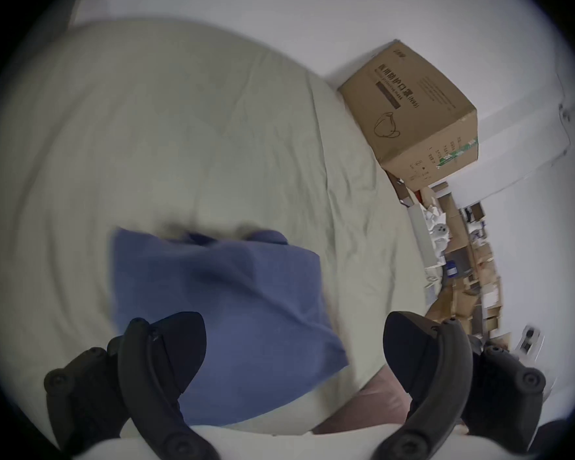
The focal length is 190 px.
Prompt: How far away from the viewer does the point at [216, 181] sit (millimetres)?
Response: 222mm

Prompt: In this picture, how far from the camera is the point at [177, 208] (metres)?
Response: 0.183m

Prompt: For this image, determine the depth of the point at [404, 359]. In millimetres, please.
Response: 60mm

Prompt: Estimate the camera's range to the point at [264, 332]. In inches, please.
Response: 7.2in

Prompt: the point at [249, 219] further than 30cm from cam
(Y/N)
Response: N

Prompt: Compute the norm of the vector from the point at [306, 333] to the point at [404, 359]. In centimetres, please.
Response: 16.6cm

